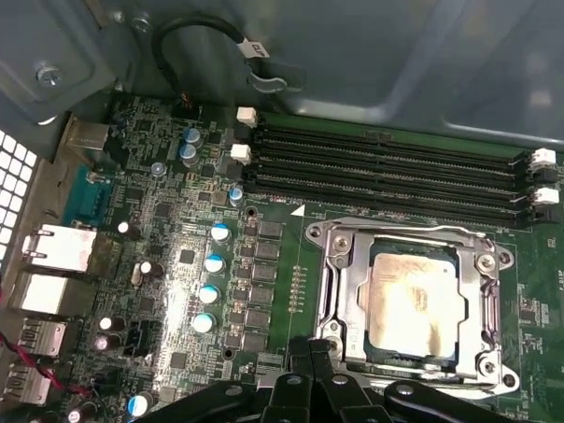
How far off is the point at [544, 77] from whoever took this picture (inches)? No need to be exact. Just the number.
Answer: 6
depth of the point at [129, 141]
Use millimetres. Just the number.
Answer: 191
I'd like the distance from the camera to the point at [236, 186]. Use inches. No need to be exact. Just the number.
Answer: 7
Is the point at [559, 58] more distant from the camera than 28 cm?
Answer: No
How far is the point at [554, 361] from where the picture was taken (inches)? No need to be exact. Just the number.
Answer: 7
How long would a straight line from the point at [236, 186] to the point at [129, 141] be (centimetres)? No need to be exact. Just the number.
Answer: 6
